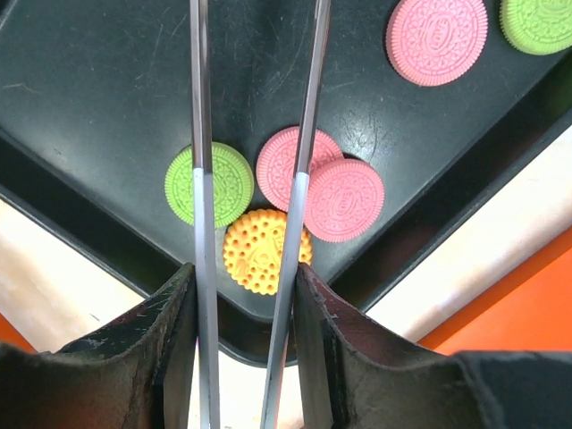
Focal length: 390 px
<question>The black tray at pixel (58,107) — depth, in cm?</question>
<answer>Approx. 18.2 cm</answer>
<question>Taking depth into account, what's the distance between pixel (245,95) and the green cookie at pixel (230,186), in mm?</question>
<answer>Approx. 45 mm</answer>
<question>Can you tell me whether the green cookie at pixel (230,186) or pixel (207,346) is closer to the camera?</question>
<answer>Pixel (207,346)</answer>
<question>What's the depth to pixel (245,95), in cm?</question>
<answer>Approx. 18.8 cm</answer>
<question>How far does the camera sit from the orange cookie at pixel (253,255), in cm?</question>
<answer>Approx. 20.5 cm</answer>
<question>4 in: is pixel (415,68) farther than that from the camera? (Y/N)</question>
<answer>Y</answer>
